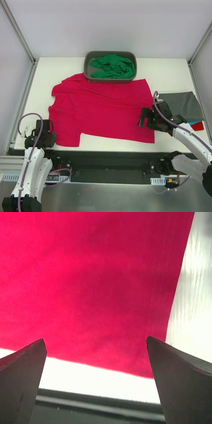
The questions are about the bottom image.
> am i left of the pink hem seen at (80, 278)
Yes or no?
No
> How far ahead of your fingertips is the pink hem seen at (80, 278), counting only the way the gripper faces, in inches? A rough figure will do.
3
